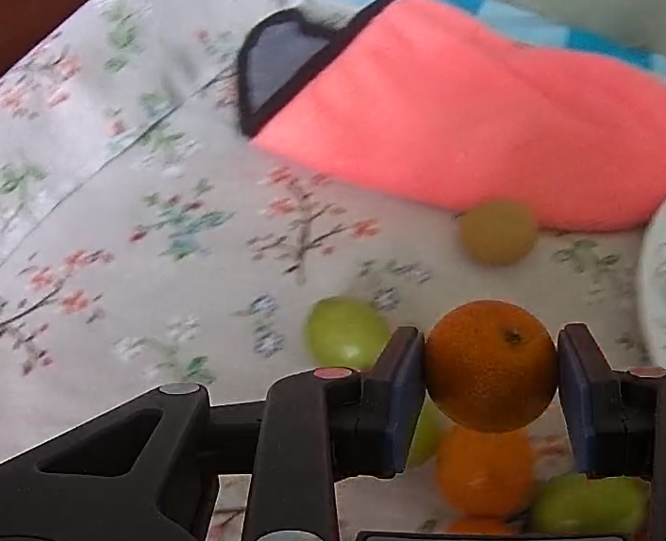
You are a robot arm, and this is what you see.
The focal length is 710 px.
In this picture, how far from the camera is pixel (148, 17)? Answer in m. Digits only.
0.335
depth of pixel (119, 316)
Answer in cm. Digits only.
26.0
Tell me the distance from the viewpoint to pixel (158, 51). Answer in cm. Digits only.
33.5
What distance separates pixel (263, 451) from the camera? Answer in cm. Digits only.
8.6
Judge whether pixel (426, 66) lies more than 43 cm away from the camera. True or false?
False
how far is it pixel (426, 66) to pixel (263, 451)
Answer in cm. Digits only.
25.2
